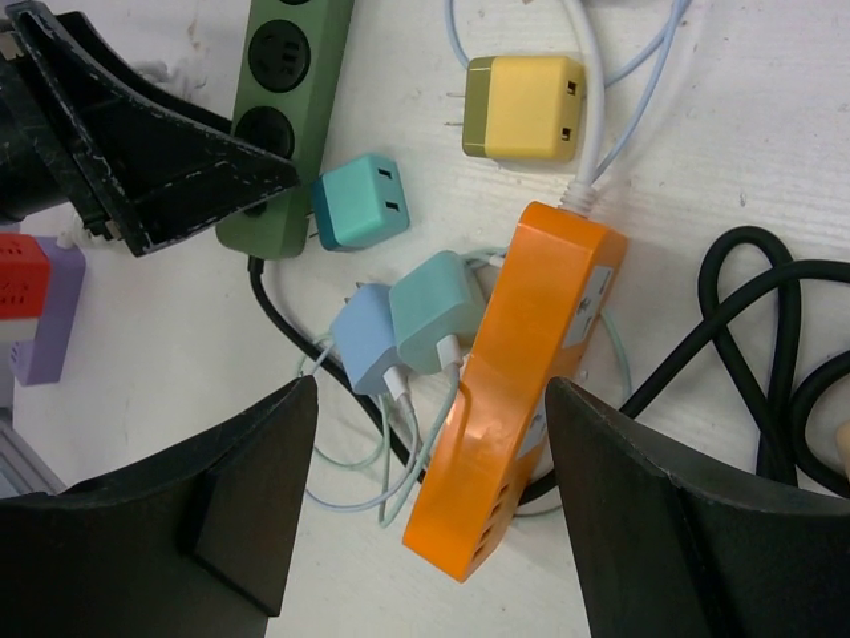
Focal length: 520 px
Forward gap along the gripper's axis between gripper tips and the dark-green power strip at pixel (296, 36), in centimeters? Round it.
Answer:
Close to 21 centimeters.
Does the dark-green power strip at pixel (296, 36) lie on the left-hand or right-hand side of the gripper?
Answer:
Going by the photo, left.
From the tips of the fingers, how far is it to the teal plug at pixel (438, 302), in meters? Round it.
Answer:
It's 0.08 meters.
